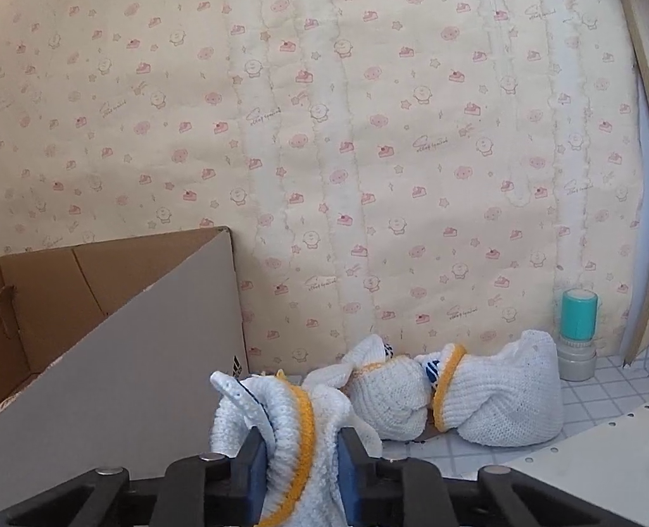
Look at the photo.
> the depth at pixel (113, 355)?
It's about 161 mm away.
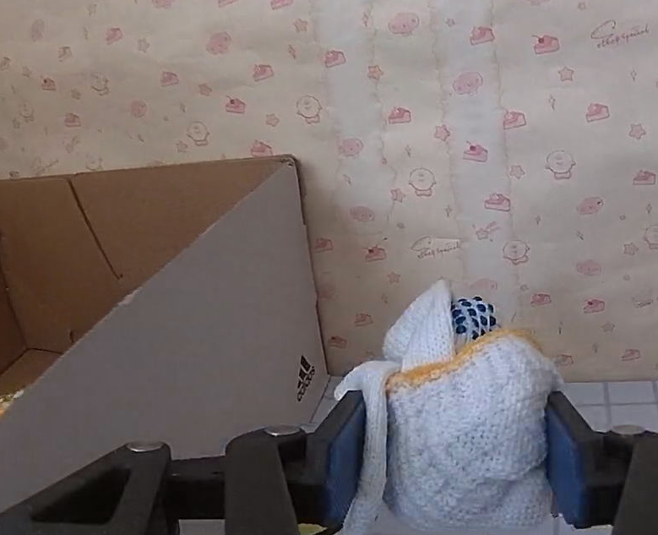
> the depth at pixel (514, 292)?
It's about 278 mm away.
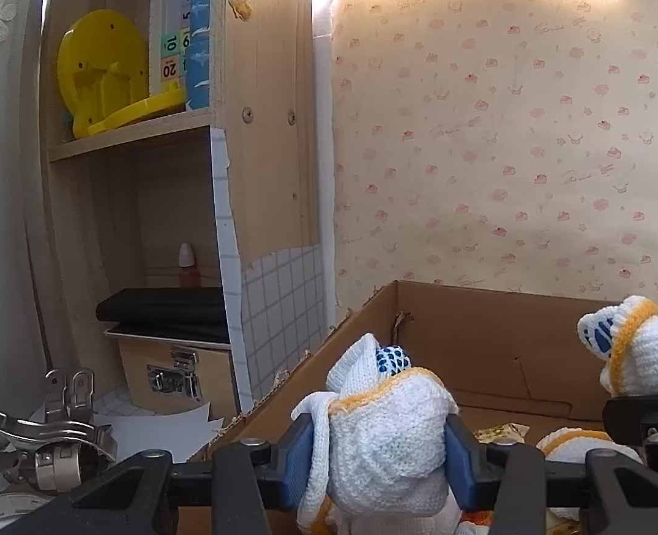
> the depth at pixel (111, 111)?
It's about 364 mm away.
